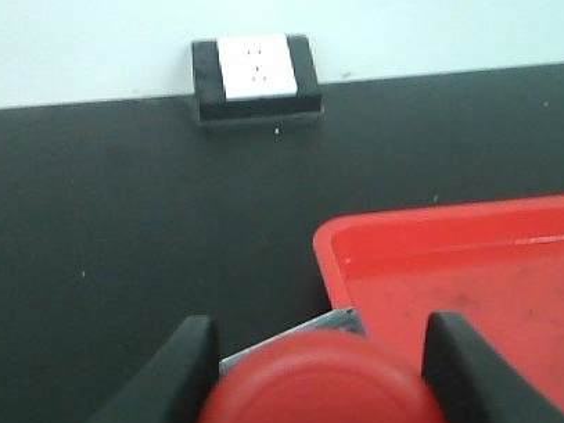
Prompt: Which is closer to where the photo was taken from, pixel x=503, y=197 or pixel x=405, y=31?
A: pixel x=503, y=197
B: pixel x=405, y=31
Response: A

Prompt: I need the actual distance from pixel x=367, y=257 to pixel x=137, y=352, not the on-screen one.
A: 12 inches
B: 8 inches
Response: B

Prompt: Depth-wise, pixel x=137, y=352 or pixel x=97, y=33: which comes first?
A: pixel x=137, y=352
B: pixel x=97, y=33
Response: A

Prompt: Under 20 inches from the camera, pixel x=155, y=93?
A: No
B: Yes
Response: A

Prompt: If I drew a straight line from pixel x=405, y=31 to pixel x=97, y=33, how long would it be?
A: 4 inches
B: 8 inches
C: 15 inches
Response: C

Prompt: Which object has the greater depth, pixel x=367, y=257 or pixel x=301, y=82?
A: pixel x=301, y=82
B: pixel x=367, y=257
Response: A

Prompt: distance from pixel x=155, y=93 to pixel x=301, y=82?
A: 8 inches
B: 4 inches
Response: A

